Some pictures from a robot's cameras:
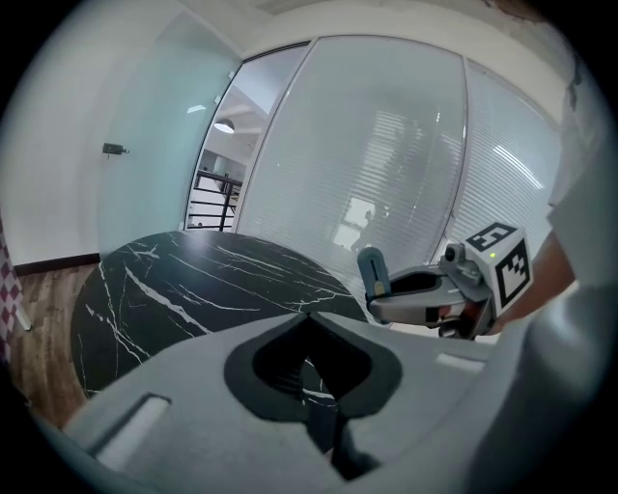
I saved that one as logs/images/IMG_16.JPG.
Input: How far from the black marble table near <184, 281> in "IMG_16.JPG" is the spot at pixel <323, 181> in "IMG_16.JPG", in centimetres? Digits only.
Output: 70.7
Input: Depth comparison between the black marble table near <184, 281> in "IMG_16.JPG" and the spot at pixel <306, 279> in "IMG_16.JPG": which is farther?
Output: spot at pixel <306, 279> in "IMG_16.JPG"
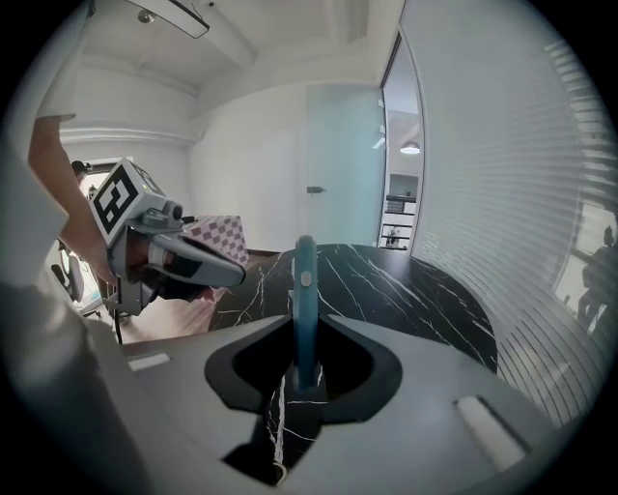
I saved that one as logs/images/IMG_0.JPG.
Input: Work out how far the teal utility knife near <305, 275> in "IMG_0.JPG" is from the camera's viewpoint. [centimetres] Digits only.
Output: 10.1
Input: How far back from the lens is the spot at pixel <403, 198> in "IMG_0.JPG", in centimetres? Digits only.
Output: 179.4
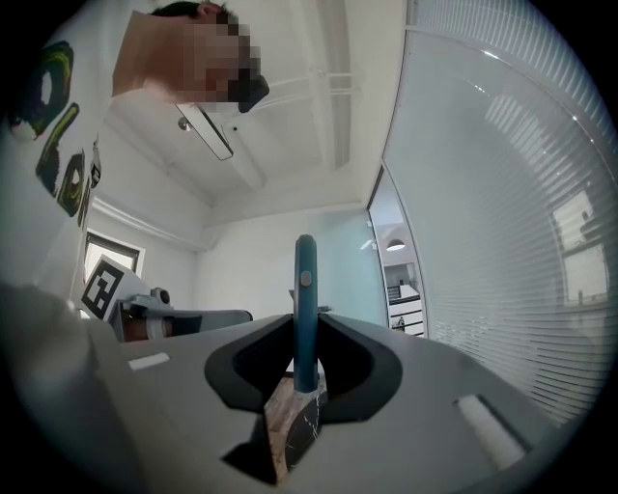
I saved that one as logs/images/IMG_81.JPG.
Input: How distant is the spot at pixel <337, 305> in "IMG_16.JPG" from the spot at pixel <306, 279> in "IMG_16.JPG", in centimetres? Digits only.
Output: 15.5
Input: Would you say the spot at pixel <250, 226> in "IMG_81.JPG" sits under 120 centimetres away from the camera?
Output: No
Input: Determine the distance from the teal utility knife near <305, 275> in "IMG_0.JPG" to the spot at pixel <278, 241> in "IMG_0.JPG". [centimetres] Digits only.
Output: 206.9
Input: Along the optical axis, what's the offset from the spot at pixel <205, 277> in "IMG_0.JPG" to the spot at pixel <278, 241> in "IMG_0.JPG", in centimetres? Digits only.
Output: 198.9
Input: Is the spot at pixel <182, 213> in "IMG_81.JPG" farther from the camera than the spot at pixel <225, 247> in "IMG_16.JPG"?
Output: Yes
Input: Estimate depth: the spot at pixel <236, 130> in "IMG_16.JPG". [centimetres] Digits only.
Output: 223.5
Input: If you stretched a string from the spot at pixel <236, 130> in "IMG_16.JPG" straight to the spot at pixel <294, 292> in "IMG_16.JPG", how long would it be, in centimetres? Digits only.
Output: 325.4
